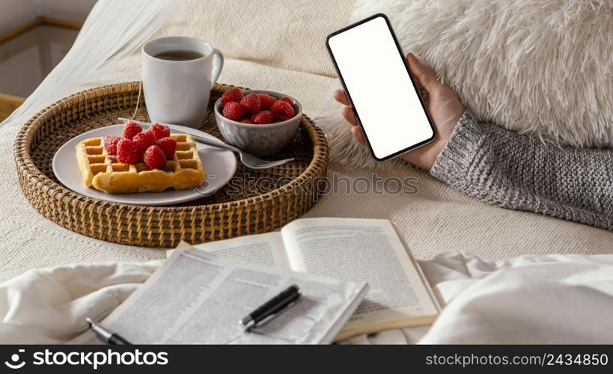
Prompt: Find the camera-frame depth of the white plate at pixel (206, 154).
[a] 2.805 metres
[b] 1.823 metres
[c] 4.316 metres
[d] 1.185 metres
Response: d

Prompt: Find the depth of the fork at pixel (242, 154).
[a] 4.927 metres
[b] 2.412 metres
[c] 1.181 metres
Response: c

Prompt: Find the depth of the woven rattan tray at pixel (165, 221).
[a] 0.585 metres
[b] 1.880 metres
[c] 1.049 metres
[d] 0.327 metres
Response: c

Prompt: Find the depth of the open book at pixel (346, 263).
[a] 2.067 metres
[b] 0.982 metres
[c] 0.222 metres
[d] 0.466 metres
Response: b

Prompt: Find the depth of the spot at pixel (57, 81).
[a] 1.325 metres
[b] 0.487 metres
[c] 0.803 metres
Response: a

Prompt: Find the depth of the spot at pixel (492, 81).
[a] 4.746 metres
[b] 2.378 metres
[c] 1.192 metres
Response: c

